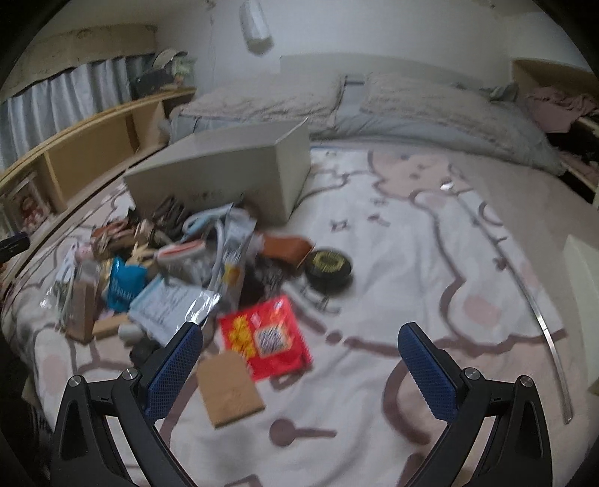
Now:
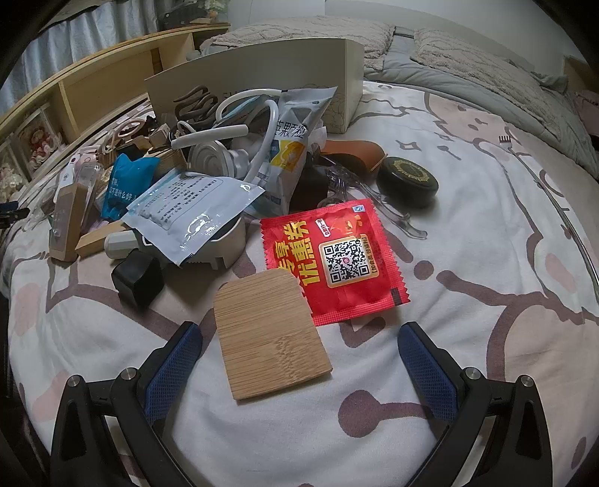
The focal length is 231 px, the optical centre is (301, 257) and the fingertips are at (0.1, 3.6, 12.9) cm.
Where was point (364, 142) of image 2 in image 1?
[295, 240]
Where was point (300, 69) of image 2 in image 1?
[245, 173]
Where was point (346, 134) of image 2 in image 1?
[288, 223]
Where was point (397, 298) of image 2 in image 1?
[303, 361]
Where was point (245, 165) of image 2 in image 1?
[208, 272]
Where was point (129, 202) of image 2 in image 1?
[130, 300]
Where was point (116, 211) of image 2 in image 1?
[120, 304]
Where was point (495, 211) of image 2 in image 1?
[411, 274]
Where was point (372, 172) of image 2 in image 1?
[299, 266]
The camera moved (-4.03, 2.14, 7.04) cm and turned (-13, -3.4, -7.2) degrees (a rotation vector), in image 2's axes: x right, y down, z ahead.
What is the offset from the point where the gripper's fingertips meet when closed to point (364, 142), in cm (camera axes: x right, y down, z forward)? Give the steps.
Match in image 1: (295, 240)
Lens distortion: too large to triangulate
Depth by eye ≈ 17.9 cm
Right of the camera ≈ 5.5 cm
Down from the camera ≈ -10.0 cm
Offset = (right, down, depth) - fingertips = (5.5, -10.0, 17.9) - (0.1, 3.6, 12.9) = (5.4, -13.6, 5.0) cm
Between the fingers? no
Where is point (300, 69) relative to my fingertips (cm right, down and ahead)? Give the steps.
Match in image 1: (245, 173)
Lens distortion: too large to triangulate
Depth by eye ≈ 18.6 cm
Right of the camera ≈ -0.1 cm
Down from the camera ≈ -20.1 cm
Offset = (right, down, depth) - fingertips = (-0.1, -20.1, 18.6) - (0.1, 3.6, 12.9) = (-0.2, -23.7, 5.7) cm
Between the fingers? no
